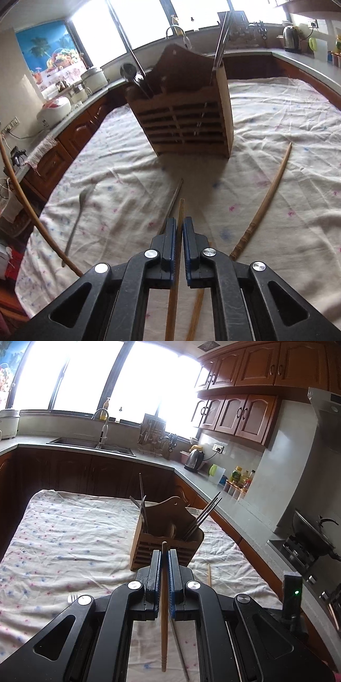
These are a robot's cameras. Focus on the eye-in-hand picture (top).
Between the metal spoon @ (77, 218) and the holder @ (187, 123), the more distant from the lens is the metal spoon.
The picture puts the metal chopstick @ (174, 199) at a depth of 0.223 meters.
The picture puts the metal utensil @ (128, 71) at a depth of 0.230 meters.
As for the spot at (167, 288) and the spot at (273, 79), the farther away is the spot at (273, 79).
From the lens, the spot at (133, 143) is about 0.381 meters away.
